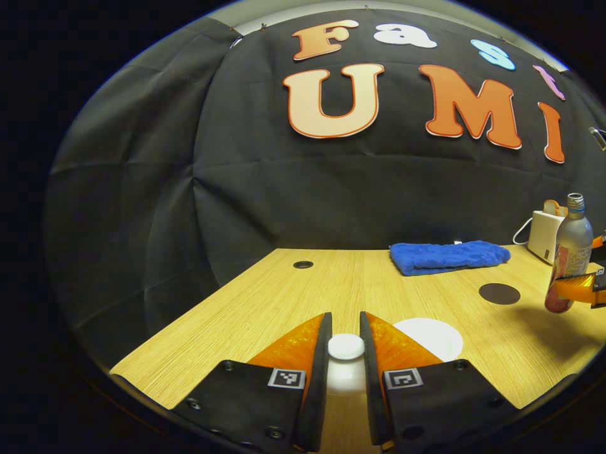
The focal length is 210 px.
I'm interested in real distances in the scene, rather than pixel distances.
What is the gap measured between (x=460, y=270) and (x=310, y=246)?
0.466m

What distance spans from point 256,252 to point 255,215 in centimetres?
15.2

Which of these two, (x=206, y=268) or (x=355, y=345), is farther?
(x=206, y=268)

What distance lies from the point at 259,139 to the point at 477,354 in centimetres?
76.6

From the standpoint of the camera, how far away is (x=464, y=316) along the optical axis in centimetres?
21.6

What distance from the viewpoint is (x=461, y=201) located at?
1.566ft

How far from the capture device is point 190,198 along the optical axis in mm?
604

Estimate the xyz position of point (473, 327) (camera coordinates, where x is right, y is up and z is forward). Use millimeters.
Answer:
(242, -173, 181)

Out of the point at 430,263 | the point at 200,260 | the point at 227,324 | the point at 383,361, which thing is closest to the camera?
the point at 383,361

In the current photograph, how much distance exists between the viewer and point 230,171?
2.032ft

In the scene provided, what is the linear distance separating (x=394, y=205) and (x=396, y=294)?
1.069 ft

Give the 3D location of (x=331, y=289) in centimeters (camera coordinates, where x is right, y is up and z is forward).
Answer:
(5.7, -15.0, 40.3)

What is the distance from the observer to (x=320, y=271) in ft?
1.659

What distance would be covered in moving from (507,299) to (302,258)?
0.549 meters

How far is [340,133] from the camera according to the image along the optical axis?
1.736 ft

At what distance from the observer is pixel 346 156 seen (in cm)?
54.7

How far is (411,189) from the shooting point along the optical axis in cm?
52.5

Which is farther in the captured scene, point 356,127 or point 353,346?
point 356,127

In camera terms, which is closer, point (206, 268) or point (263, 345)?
point (263, 345)

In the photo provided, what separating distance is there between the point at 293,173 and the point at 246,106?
329mm

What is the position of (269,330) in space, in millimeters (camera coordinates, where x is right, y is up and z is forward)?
(-60, -178, 273)

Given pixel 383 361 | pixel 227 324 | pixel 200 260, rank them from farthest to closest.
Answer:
1. pixel 200 260
2. pixel 227 324
3. pixel 383 361

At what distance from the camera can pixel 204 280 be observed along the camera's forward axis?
0.655 m
